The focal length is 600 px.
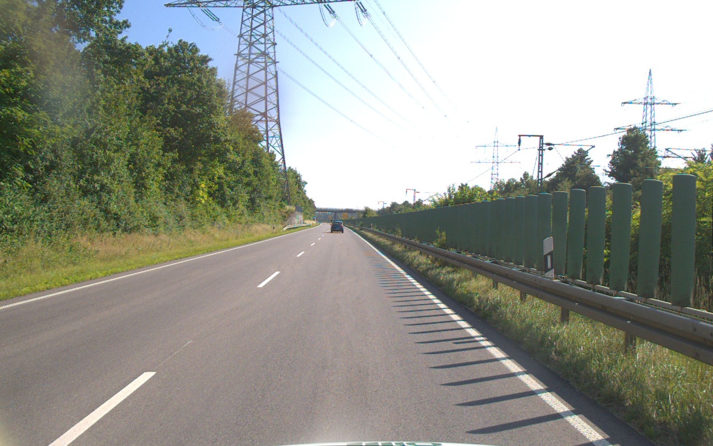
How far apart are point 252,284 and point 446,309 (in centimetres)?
554

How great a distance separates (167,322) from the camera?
9.06 m

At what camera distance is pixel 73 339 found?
24.8 feet

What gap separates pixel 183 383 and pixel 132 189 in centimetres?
2475

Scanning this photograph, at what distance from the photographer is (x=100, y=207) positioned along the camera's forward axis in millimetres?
24815

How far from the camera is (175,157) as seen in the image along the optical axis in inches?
1401

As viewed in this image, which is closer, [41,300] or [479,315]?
[479,315]

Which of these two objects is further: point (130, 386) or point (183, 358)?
point (183, 358)

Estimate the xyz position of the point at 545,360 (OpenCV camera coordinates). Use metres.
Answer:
(2.12, 1.55, 6.93)

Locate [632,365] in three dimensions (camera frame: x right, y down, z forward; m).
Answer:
(2.64, 1.36, 5.85)

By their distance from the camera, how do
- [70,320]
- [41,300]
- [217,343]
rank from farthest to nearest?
[41,300] → [70,320] → [217,343]

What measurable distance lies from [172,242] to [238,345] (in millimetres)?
25554

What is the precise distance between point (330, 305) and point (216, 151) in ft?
98.5

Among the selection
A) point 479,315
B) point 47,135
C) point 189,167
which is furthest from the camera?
point 189,167

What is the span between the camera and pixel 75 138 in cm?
2150

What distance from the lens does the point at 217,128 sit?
38301mm

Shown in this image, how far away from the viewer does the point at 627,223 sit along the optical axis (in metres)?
7.03

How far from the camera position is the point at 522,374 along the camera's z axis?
6.19 metres

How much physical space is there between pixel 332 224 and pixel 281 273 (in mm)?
58901

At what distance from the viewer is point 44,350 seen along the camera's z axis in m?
6.98

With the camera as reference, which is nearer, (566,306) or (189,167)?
(566,306)

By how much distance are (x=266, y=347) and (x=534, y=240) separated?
522cm

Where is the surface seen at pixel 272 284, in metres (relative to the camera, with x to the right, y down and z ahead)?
(-2.17, 1.50, 14.44)
